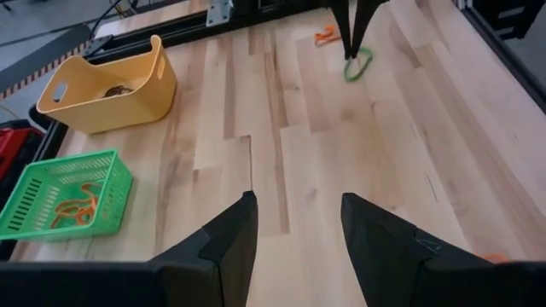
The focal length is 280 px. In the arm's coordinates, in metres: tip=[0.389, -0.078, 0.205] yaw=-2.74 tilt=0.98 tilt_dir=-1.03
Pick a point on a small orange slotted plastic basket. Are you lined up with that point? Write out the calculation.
Small orange slotted plastic basket: pixel (94, 113)
Going straight down, the gripper lands at: (329, 293)
Gap right in the image ≈ -0.332 m
Gap up in the image ≈ 0.256 m
Image right, in the arm's axes = (cos(yaw), sin(yaw)) = (cos(-2.74), sin(-2.74)) = (-0.920, -0.391)
Image up, in the arm's axes = (-sin(yaw), cos(yaw)) = (0.391, -0.920)
Move = gap right · image right + gap up · image up = -0.332 · (-0.920, -0.391) + 0.256 · (0.391, -0.920) = (0.406, -0.106) m
New position = tip + move = (0.389, -0.078) + (0.406, -0.106) = (0.795, -0.184) m
Distance to move = √(0.406² + (-0.106)²) = 0.420 m
Lined up (within 0.02 m)? 0.420 ≥ 0.02, so no
